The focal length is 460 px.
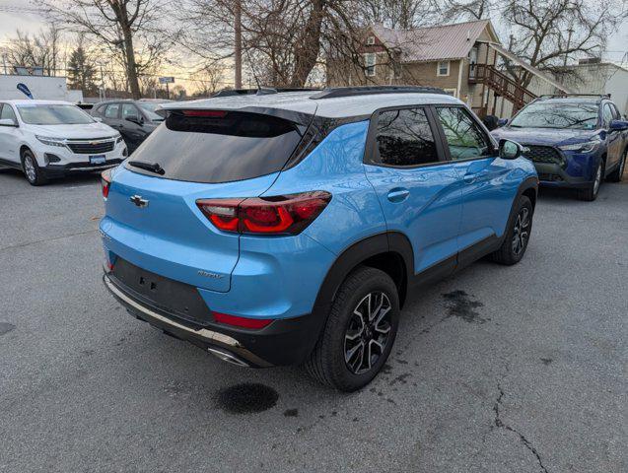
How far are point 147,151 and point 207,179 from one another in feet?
2.53

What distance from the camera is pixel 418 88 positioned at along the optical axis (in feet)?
12.0

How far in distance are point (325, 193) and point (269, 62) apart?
11.9 meters

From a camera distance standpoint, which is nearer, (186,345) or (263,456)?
(263,456)

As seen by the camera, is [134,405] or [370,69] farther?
[370,69]

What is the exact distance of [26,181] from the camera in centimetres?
1020

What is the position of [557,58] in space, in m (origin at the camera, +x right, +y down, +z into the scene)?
(18.10, -13.23, 34.56)

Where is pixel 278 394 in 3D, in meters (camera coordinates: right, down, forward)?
(-0.22, 0.97, 2.84)

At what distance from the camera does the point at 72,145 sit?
30.6 feet

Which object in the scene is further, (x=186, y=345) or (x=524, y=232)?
(x=524, y=232)

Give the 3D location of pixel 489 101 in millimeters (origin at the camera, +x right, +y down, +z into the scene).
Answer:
(14474, -11181, 38344)

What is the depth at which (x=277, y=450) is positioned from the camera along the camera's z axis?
238 centimetres

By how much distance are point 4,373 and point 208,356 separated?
1295 millimetres

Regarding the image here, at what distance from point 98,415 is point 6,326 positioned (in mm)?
1600

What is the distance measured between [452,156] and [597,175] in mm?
6166

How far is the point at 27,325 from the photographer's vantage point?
3.66 m

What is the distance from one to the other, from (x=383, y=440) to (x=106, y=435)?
1.47 m

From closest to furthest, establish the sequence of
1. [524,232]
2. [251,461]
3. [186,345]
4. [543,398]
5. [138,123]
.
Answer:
1. [251,461]
2. [543,398]
3. [186,345]
4. [524,232]
5. [138,123]

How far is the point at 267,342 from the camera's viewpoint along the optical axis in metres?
2.30

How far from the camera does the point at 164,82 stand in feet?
84.4

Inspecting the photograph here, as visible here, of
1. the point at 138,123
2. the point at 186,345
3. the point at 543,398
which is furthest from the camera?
the point at 138,123

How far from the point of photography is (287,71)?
1340 cm

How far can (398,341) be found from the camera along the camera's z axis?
3449 millimetres
